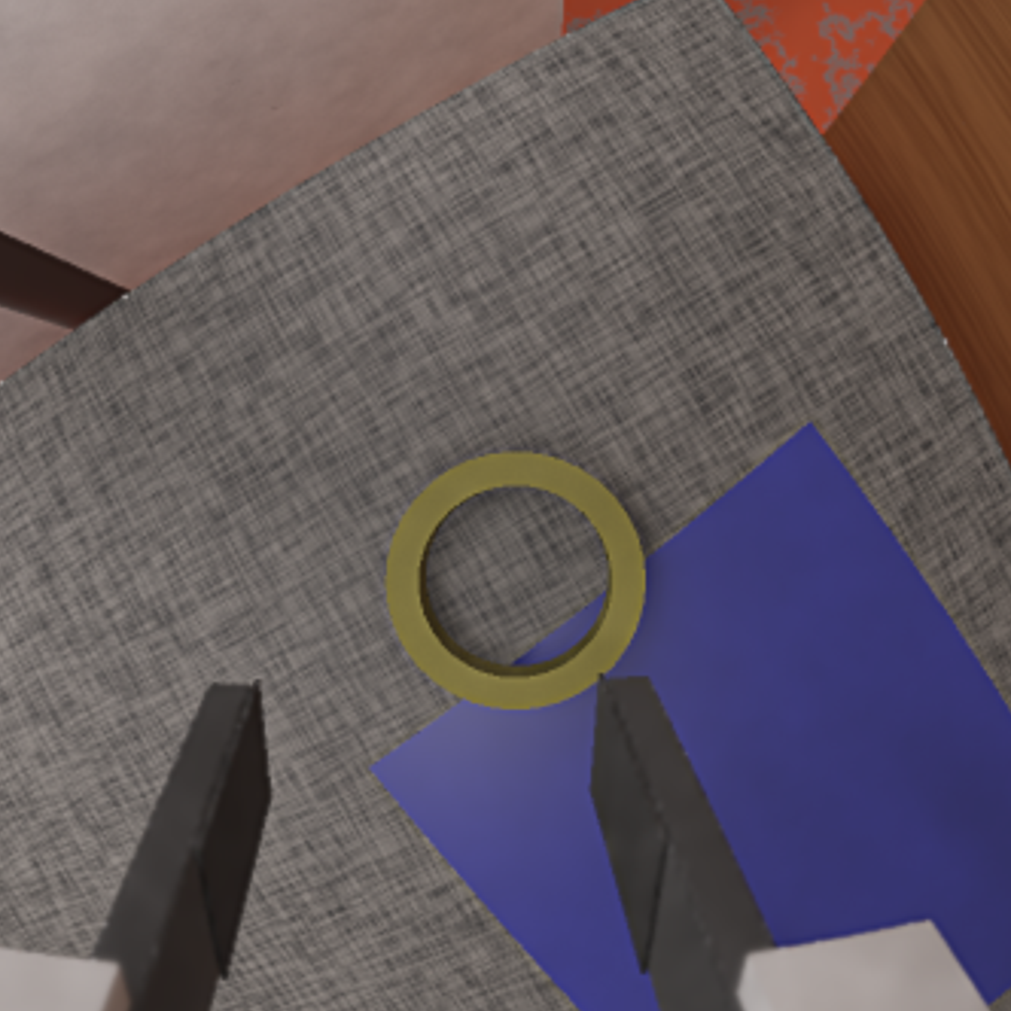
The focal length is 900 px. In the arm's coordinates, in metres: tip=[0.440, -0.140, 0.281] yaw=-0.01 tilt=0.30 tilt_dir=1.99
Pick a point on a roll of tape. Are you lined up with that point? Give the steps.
Roll of tape: pixel (482, 671)
Going straight down, the gripper lands at: (506, 565)
Error right in the image: about -0.009 m
Error up in the image: about -0.041 m
Image right, in the arm's axes = (cos(yaw), sin(yaw)) = (cos(-0.01), sin(-0.01)) = (1.000, -0.010)
Image up, in the arm's axes = (-sin(yaw), cos(yaw)) = (0.010, 1.000)
Move = error right * image right + error up * image up = -0.009 * (1.000, -0.010) + (-0.041) * (0.010, 1.000) = (-0.009, -0.041) m
Goal = tip + move = (0.440, -0.140) + (-0.009, -0.041) = (0.431, -0.181) m
Distance to move = sqrt((-0.009)^2 + (-0.041)^2) = 0.042 m
Lined up (within 0.02 m)? 0.042 >= 0.02, so no
